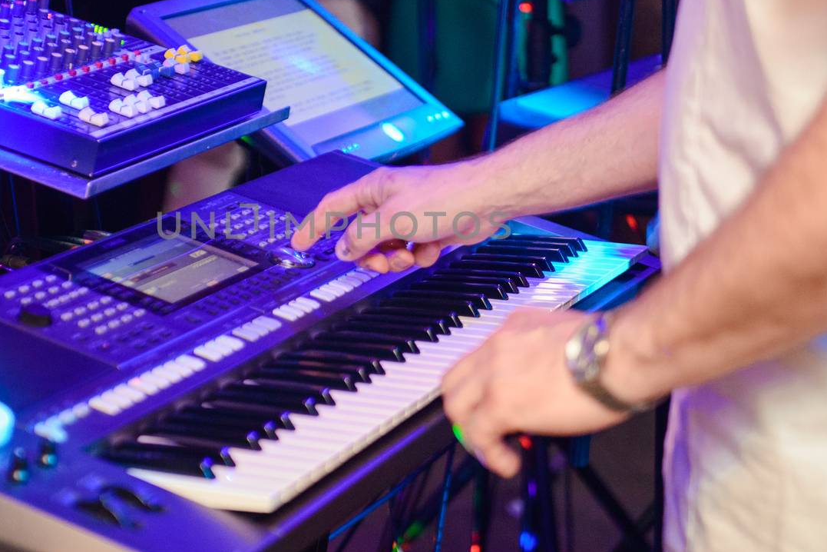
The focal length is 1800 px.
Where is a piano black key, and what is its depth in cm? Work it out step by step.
Position in the image: (205, 435)
Opposite edges: (140, 433), (261, 439)
Apparent size = sqrt((261 - 140)**2 + (439 - 433)**2) = 121 px
Actual size ~ 8.6 cm
Distance = focal length * actual size / apparent size = 1800 * 8.6 / 121 = 127.9 cm
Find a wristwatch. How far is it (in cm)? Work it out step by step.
Position in the image: (593, 364)
Opposite edges: (580, 327), (616, 411)
Apparent size = sqrt((616 - 580)**2 + (411 - 327)**2) = 91 px
Actual size ~ 5.9 cm
Distance = focal length * actual size / apparent size = 1800 * 5.9 / 91 = 116.7 cm
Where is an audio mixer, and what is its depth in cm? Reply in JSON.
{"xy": [39, 81], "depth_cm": 162.2}
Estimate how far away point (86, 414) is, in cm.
128.5
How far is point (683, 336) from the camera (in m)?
1.120
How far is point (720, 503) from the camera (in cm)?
123.6
